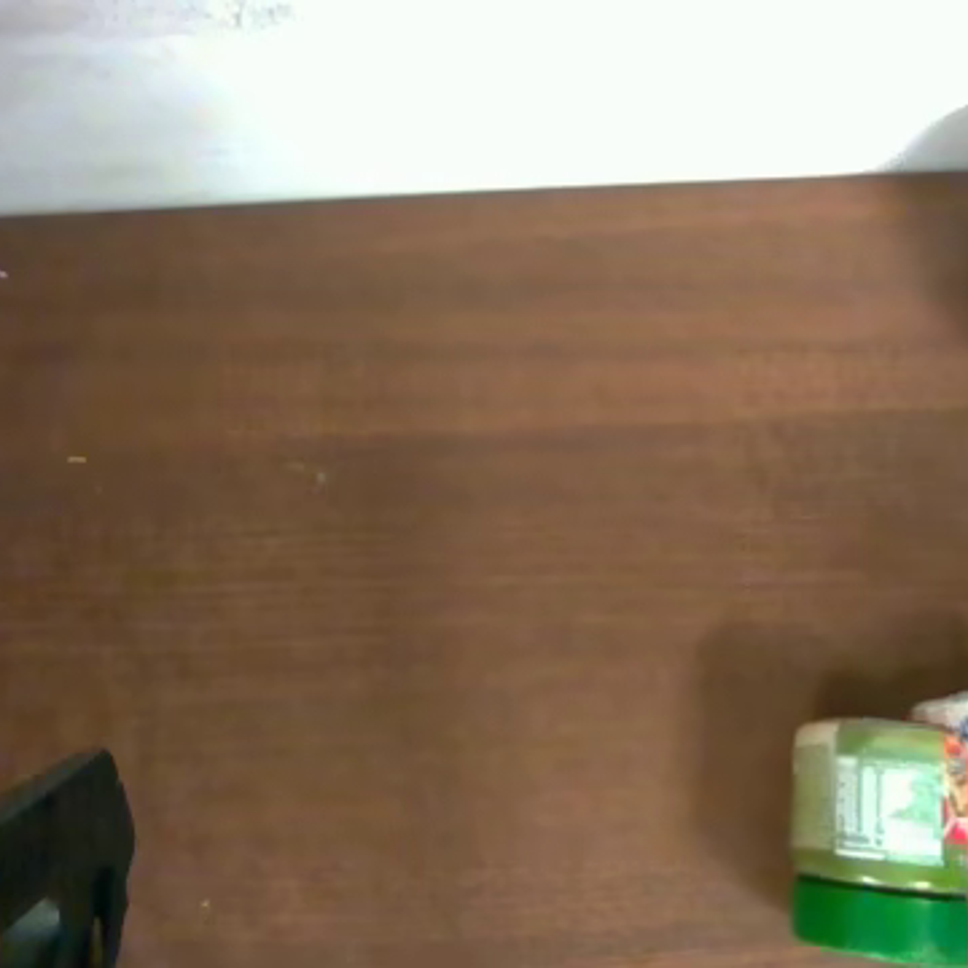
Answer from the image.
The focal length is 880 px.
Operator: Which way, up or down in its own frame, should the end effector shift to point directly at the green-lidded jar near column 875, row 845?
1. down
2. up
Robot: 1.
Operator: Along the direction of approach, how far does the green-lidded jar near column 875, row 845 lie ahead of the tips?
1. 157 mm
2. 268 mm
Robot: 1.
